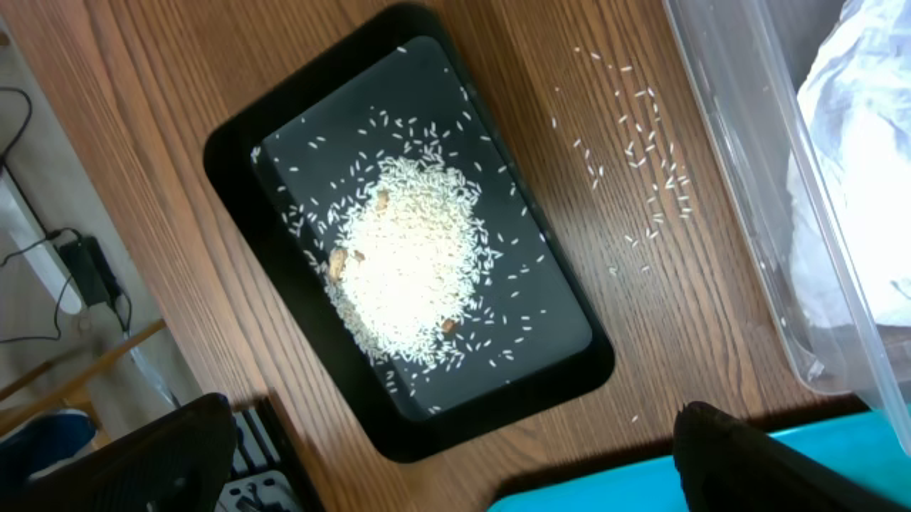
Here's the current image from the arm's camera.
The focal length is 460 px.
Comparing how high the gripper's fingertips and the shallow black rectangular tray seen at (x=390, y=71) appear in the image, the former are lower.
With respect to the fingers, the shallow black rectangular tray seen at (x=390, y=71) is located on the left.
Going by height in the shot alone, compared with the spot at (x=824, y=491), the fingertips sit higher.
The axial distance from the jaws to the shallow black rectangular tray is 26.7 centimeters.
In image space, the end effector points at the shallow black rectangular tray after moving up.
